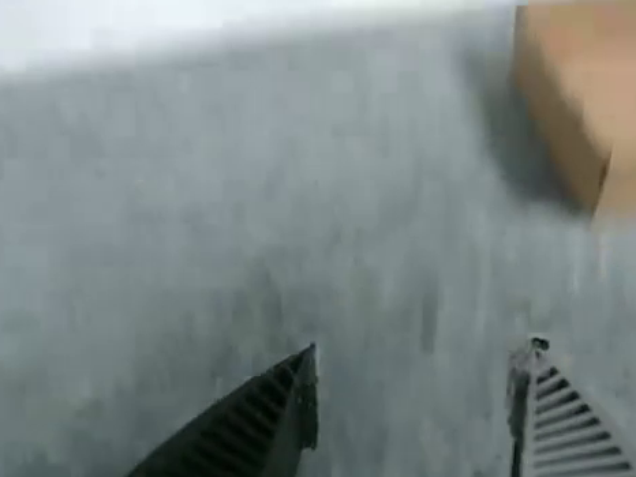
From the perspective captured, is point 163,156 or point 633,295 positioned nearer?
point 633,295

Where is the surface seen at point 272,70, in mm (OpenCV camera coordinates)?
(-31, -114, 425)

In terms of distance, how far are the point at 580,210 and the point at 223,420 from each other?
0.800ft

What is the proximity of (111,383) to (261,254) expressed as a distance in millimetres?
91

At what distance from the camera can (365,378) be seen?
9.93 inches

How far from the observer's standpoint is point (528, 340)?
0.242 meters

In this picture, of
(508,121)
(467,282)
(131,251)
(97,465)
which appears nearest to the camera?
(97,465)

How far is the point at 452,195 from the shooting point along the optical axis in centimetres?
31.7

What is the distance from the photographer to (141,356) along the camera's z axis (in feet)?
0.915

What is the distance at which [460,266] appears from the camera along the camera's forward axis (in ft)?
0.931

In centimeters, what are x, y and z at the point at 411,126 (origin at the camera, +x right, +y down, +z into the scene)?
(5.5, -6.6, 36.2)

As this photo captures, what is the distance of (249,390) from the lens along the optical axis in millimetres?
111

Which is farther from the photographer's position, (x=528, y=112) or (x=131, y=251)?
(x=528, y=112)

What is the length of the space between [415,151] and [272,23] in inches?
7.38

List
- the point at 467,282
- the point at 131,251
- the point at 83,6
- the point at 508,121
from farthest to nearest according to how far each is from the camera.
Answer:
the point at 83,6 → the point at 508,121 → the point at 131,251 → the point at 467,282

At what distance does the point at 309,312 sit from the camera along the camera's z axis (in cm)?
28.0

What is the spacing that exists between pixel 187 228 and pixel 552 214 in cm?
18.7

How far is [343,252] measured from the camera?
0.302 meters

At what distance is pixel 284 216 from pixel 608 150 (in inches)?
6.25

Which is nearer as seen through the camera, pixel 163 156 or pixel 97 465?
pixel 97 465

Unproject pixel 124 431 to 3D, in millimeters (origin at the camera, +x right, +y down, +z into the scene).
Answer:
(-79, 79, 255)

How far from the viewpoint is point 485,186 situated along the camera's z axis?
1.043 ft

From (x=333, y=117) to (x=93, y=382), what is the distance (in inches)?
8.00
